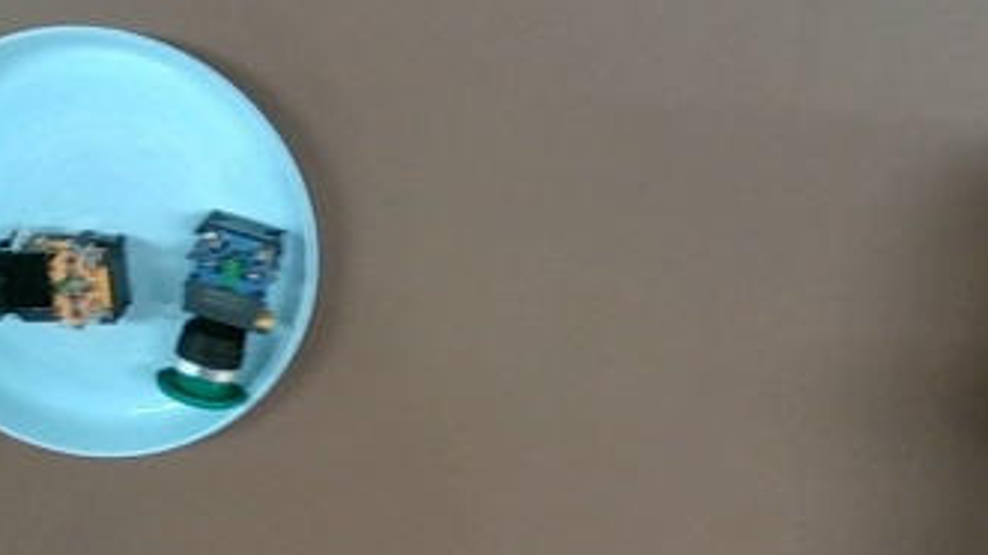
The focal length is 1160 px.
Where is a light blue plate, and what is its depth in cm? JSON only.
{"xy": [70, 126], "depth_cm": 48.0}
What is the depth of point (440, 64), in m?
0.48
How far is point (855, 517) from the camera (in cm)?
54.2
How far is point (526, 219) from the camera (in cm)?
49.9
